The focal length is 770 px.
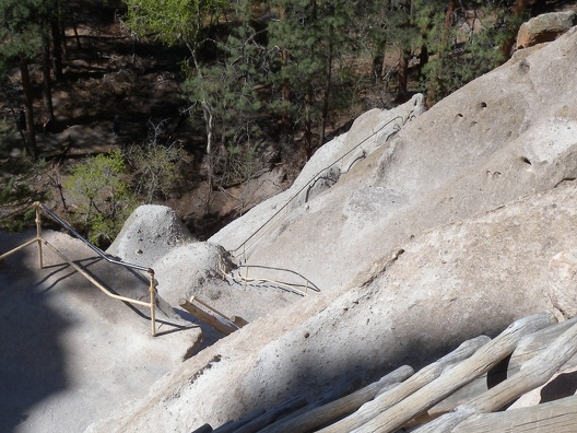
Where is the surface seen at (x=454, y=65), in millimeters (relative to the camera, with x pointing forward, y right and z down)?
(21195, 4403, -4012)

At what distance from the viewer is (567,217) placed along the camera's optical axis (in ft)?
20.9

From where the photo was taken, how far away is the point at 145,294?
12.9 metres

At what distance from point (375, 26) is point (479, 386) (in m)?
22.0

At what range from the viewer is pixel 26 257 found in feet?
42.7

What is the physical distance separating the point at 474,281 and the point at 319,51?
20.0 metres

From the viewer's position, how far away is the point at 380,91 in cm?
2656

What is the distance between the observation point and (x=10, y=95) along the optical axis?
95.3 ft

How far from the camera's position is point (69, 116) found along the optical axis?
98.9 feet

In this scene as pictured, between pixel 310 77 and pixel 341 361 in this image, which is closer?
pixel 341 361

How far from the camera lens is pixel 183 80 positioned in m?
32.0

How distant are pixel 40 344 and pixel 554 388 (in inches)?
368

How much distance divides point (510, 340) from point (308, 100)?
2320cm

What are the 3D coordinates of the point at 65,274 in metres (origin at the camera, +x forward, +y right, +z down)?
(12.83, -3.76, 0.98)

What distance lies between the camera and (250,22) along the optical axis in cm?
2768

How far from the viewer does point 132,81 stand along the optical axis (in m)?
31.9

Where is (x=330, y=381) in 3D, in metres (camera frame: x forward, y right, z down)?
(6.24, 0.34, 1.34)

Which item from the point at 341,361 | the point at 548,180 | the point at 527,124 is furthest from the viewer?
the point at 527,124

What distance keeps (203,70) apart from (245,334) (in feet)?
65.7

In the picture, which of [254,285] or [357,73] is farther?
[357,73]

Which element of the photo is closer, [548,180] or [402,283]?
[402,283]

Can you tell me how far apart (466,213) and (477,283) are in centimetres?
664

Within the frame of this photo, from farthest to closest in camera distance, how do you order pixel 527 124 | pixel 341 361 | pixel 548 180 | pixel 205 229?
pixel 205 229, pixel 527 124, pixel 548 180, pixel 341 361
